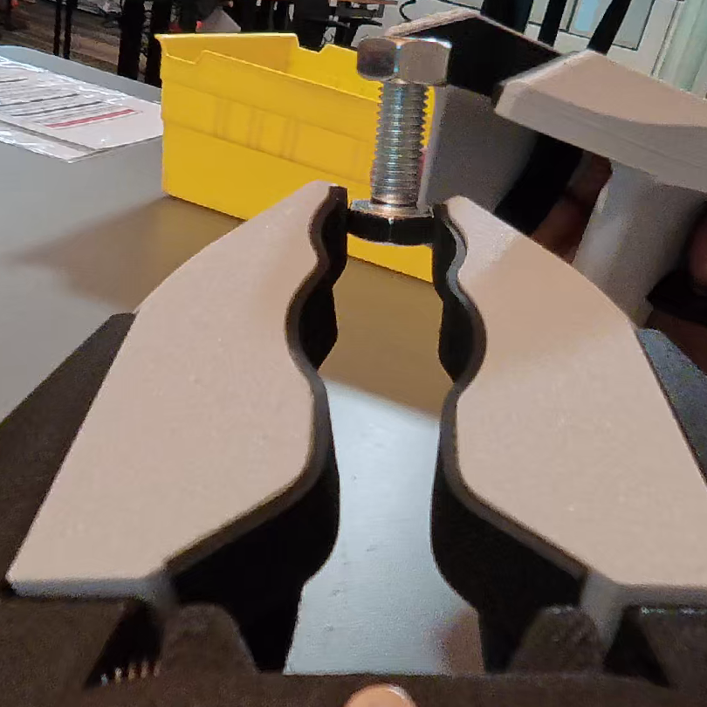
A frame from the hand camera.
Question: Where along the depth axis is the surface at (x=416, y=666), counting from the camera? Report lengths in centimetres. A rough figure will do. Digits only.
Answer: 21

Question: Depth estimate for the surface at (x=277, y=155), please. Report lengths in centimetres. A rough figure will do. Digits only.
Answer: 42

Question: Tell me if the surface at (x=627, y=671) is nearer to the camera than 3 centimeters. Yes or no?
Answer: no

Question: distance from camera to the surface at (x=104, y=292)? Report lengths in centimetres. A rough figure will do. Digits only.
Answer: 35

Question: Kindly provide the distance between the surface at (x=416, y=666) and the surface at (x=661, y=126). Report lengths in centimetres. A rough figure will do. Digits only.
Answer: 16

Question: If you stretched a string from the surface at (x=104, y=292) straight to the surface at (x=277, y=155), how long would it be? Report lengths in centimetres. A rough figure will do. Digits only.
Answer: 14

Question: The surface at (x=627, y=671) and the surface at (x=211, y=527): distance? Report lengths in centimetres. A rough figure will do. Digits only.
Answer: 4

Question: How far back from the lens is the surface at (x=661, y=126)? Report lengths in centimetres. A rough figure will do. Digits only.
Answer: 12

